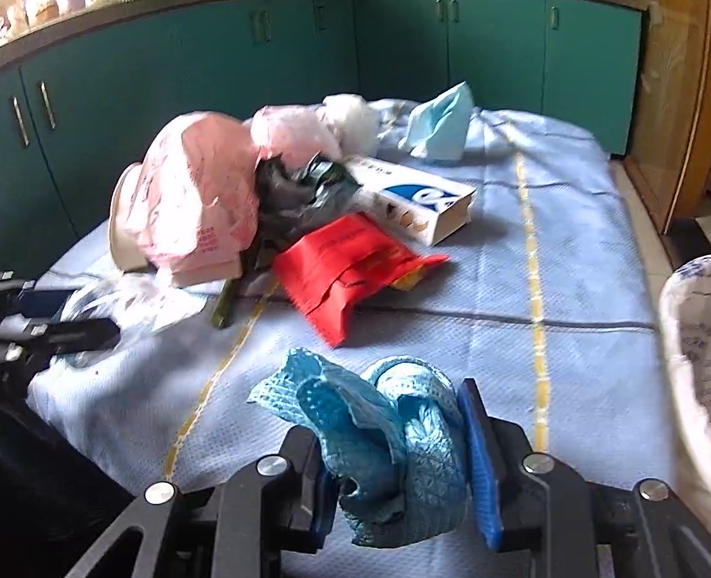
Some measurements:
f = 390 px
does the point at (x=259, y=16) sit closer to the lens than the point at (x=352, y=158) does
Yes or no? no
Determine whether the point at (x=101, y=385) or the point at (x=529, y=469) is closer to the camera. point at (x=529, y=469)
Checking: how far is the point at (x=564, y=307) from the point at (x=352, y=158)? I need it in mm. Roughly is fine. Just the number. 222
ok so the point at (x=616, y=373) and the point at (x=378, y=105), which one is further away from the camera in this shot point at (x=378, y=105)
What distance is the point at (x=564, y=307) from the camera at? I need it in mm. Roughly is fine. Just the number. 199
